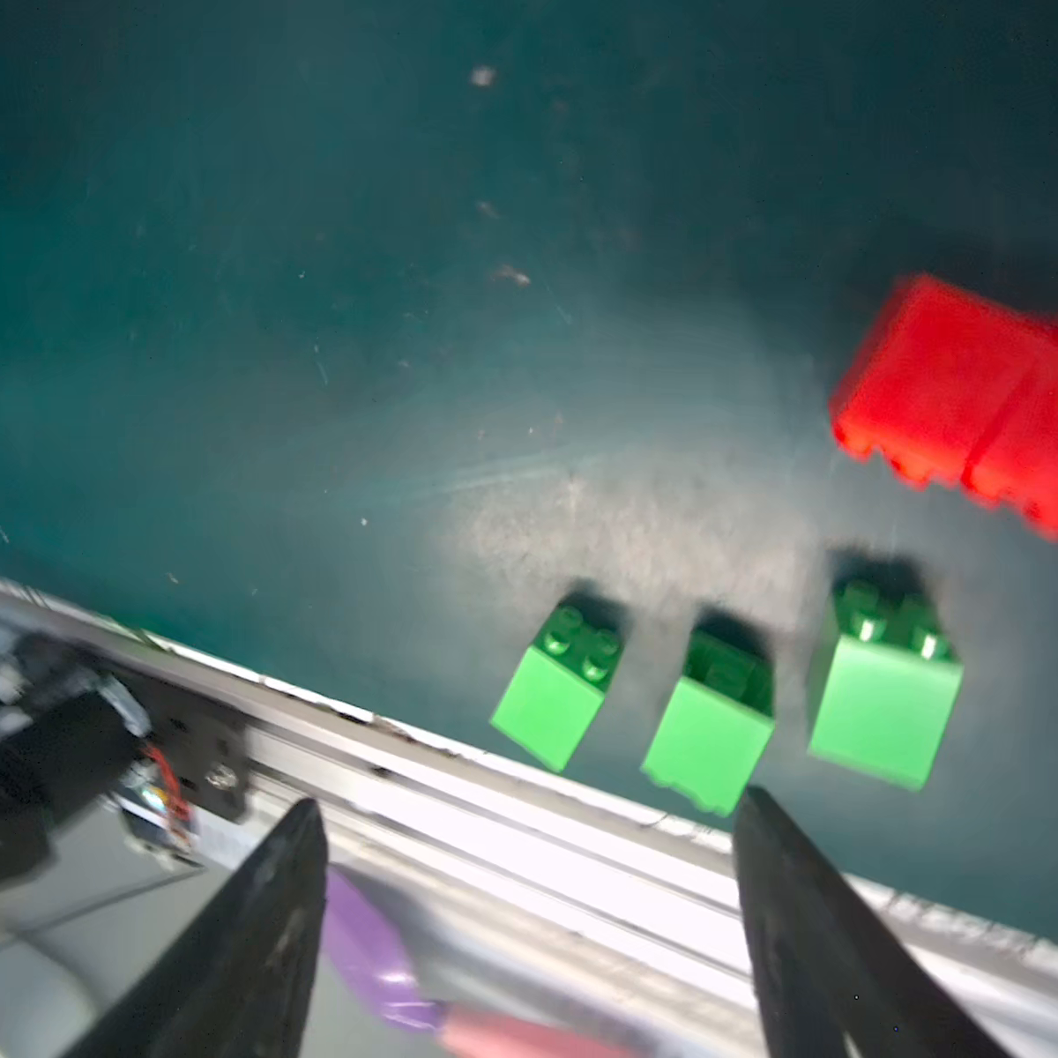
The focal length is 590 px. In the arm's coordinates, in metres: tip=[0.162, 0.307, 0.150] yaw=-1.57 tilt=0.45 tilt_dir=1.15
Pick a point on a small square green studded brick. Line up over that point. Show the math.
Small square green studded brick: at (886, 663)
Where the gripper would land: (662, 531)
Error right in the picture: about 0.070 m
Error up in the picture: about -0.017 m
Picture right, in the arm's axes = (cos(yaw), sin(yaw)) = (cos(-1.57), sin(-1.57)) = (0.001, -1.000)
Picture up, in the arm's axes = (-sin(yaw), cos(yaw)) = (1.000, 0.001)
Move = error right * picture right + error up * picture up = 0.070 * (0.001, -1.000) + (-0.017) * (1.000, 0.001) = (-0.017, -0.070) m
Goal = tip + move = (0.162, 0.307) + (-0.017, -0.070) = (0.145, 0.237) m
Distance to move = sqrt((-0.017)^2 + (-0.070)^2) = 0.072 m
Lined up before the move (within 0.02 m)? 0.072 >= 0.02, so no
